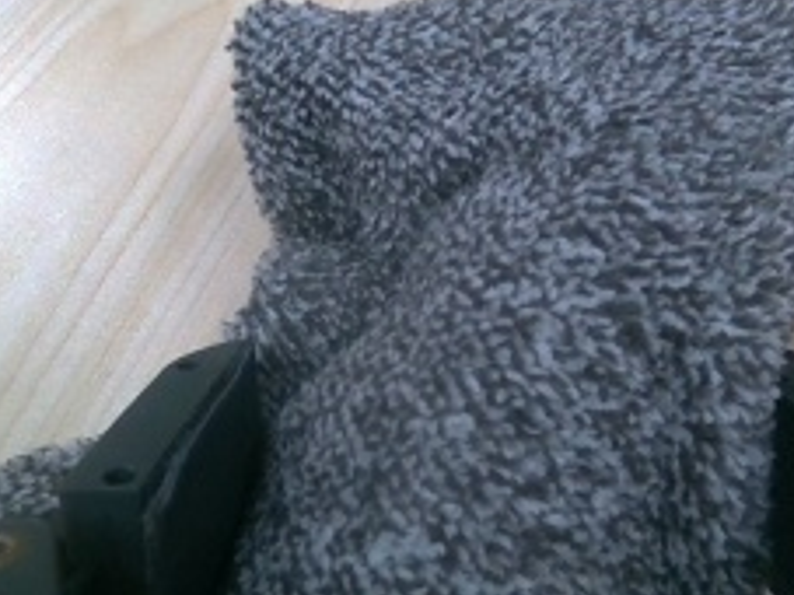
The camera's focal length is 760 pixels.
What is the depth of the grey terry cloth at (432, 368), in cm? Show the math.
True span ≈ 6.5 cm
Endpoints: (231, 330), (766, 433)
Apparent span = sqrt((766 - 231)^2 + (433 - 330)^2) = 545 px
Depth = focal length * true span / apparent span = 760 * 6.5 / 545 = 9.1 cm
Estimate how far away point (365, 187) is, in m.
0.098
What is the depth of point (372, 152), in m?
0.095
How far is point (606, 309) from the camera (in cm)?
7.4
